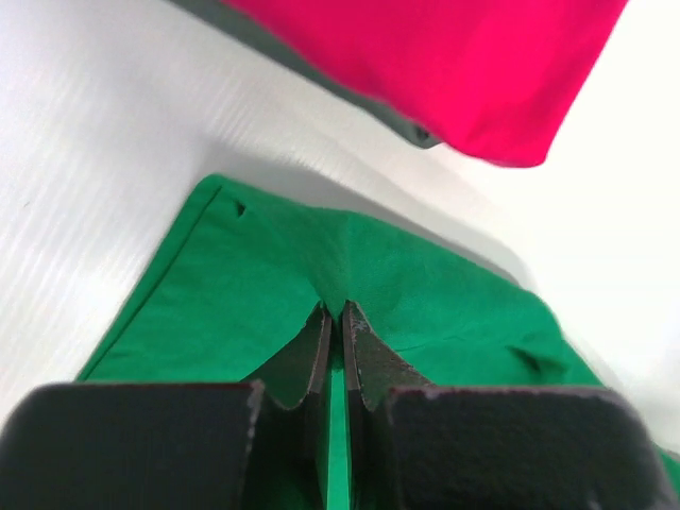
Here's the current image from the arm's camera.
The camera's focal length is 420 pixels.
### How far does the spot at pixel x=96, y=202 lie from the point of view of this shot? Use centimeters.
17.7 cm

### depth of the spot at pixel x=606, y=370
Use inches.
12.9 in

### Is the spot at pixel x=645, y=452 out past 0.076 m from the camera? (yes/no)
No

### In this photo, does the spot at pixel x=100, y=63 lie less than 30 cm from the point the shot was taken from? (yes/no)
Yes

